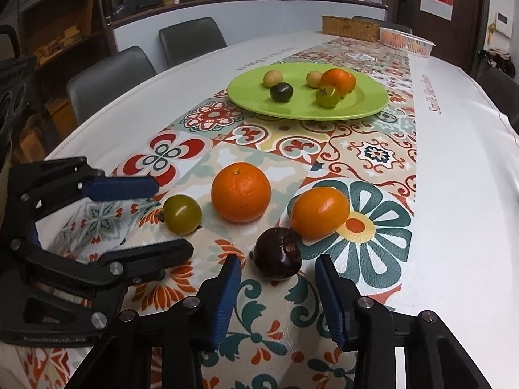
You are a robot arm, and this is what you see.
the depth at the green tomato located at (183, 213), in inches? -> About 5.2in.
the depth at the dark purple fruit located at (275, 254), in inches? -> About 4.4in.
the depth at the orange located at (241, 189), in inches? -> About 5.2in.
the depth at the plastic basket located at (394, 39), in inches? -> About 25.5in.
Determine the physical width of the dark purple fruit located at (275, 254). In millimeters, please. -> About 25mm.
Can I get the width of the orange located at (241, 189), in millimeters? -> About 38mm.
